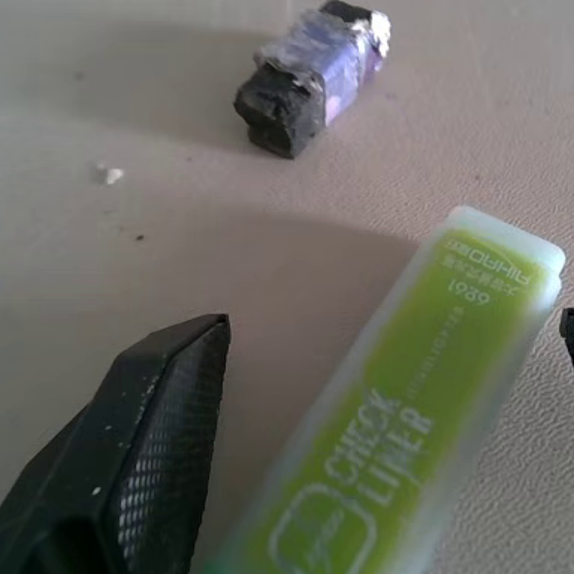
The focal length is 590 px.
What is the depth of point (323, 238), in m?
0.122
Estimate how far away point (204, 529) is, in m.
0.090
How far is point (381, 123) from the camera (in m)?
0.140
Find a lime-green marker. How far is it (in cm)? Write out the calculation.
Position in the image: (395, 434)
Endpoints: (306, 414), (459, 492)
Size in the image = sqrt((459 - 306)^2 + (492 - 414)^2) = 172 px
Actual size: about 2.4 cm
Depth = focal length * actual size / size in the image = 590 * 2.4 / 172 = 8.2 cm
